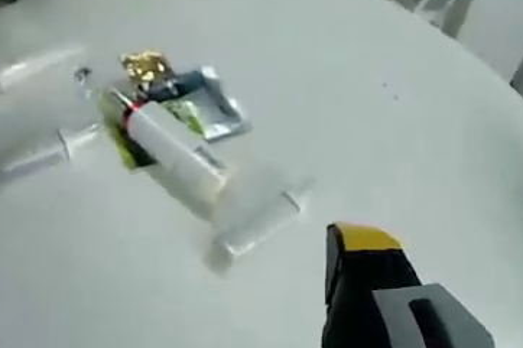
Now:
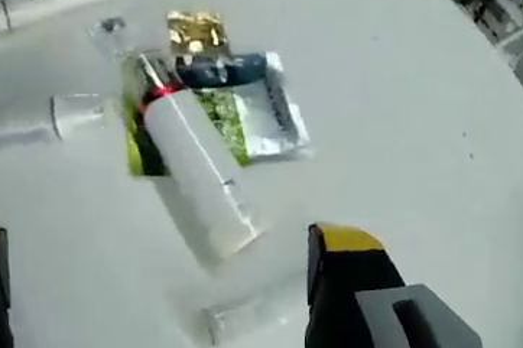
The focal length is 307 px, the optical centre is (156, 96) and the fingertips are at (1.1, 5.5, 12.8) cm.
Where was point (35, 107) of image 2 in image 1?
[46, 138]
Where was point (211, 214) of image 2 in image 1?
[193, 174]
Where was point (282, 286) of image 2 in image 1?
[264, 210]
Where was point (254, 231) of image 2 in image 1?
[223, 178]
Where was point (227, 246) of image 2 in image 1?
[210, 194]
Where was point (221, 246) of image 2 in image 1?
[206, 195]
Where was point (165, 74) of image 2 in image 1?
[133, 97]
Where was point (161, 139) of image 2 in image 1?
[143, 141]
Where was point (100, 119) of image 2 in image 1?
[95, 136]
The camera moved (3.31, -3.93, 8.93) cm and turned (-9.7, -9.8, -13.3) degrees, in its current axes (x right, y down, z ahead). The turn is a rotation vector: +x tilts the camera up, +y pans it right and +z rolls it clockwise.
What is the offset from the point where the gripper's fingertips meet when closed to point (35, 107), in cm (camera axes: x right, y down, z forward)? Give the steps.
Same point in image 1: (46, 138)
Lens distortion: small
With the camera's turn undone = (46, 138) rotated by (9.7, 9.8, 13.3) degrees = (102, 66)
Parallax in x = 102 − 35 = 67 px
Pixels from centre = 102 − 156 = -54 px
Depth = (focal length × move right − pixels from centre × move ahead) ÷ parallax = (307 × 3.31 − (-54) × 8.93) ÷ 67 = (1016.17 − (-482.22)) ÷ 67 = 1498.39 ÷ 67 = 22.4 cm
Right of the camera ≈ -9.4 cm
Down from the camera ≈ 0.9 cm
From the fingertips = (right, down, depth) − fingertips = (-9.4, 0.9, 22.4) − (1.1, 5.5, 12.8) = (-10.5, -4.6, 9.6) cm
Between the fingers? no
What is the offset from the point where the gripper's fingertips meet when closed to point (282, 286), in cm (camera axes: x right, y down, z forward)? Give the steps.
Same point in image 1: (264, 210)
Lens distortion: too large to triangulate
Depth ≈ 16.2 cm
Right of the camera ≈ 8.3 cm
Down from the camera ≈ 12.6 cm
From the fingertips = (right, down, depth) − fingertips = (8.3, 12.6, 16.2) − (1.1, 5.5, 12.8) = (7.2, 7.1, 3.4) cm
Between the fingers? no
